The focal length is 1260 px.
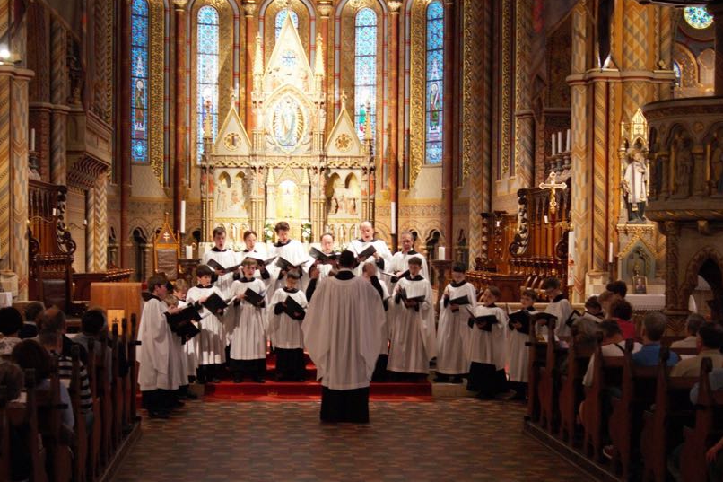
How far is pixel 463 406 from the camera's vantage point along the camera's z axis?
46.3 feet

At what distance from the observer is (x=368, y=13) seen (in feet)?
108

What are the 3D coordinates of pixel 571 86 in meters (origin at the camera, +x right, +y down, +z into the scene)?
(3.08, -2.26, 18.52)

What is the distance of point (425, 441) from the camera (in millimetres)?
11524

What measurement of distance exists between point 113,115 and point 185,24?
3.26m

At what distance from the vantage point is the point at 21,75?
1792 cm

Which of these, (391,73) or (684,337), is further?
(391,73)

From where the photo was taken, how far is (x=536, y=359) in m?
12.4

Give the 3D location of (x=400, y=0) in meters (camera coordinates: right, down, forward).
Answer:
(0.99, -6.09, 31.85)

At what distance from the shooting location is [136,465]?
401 inches

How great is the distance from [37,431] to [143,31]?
83.6 ft

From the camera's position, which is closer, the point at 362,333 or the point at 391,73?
the point at 362,333

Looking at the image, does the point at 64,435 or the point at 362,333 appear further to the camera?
the point at 362,333

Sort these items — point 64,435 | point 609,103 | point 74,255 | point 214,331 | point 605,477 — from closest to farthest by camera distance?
point 64,435 < point 605,477 < point 214,331 < point 609,103 < point 74,255

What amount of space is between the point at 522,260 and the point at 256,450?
11.9 meters

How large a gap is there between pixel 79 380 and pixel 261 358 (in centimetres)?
714

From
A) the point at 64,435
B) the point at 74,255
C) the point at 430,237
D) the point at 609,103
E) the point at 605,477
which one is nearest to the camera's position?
the point at 64,435

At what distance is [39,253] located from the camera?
1980 centimetres

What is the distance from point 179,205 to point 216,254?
14.5m

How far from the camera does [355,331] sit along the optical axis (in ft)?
42.3

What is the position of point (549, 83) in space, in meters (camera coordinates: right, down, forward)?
(3.53, -2.95, 23.74)

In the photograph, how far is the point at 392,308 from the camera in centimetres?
1555

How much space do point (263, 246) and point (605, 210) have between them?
499 centimetres
